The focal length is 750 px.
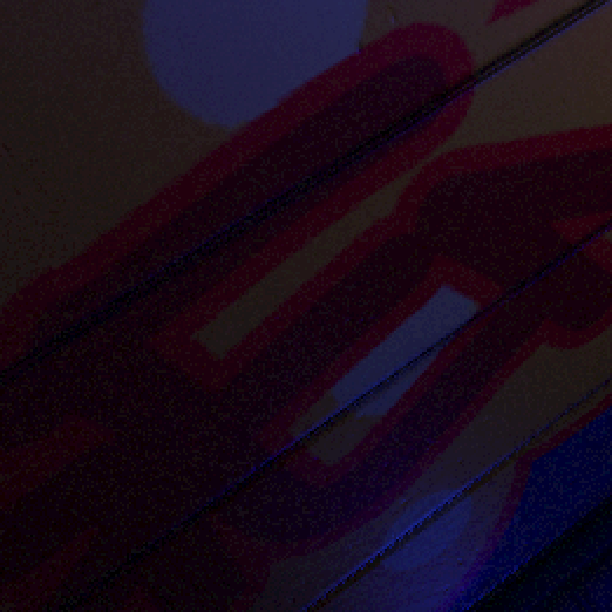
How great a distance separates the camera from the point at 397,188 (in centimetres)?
211

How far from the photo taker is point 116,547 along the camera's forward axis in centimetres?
249

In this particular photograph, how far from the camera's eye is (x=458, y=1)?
71.7 inches

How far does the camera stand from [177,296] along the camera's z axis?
2019 mm

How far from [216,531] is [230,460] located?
0.31 meters

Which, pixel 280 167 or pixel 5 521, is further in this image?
pixel 5 521

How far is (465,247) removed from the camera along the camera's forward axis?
2.37m

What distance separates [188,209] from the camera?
6.15ft

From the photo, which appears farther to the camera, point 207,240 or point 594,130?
point 594,130

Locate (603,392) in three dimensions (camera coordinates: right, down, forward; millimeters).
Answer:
(1292, 354, 3258)

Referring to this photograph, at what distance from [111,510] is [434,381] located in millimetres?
1117

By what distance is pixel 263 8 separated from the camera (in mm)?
1632

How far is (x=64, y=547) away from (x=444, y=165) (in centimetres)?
157

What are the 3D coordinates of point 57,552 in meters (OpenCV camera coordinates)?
(-0.71, 0.68, 2.39)

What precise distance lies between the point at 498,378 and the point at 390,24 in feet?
5.03

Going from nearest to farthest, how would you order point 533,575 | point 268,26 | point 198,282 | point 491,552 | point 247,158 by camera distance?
1. point 268,26
2. point 247,158
3. point 198,282
4. point 491,552
5. point 533,575

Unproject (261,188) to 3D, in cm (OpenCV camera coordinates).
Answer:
(-11, -31, 192)

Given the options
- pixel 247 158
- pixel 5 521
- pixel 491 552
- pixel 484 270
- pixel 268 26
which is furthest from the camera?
pixel 491 552

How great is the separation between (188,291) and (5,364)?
0.46m

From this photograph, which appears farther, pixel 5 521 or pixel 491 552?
pixel 491 552

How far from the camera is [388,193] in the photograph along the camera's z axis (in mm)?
2107

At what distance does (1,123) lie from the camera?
5.14ft

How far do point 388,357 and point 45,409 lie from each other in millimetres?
1048
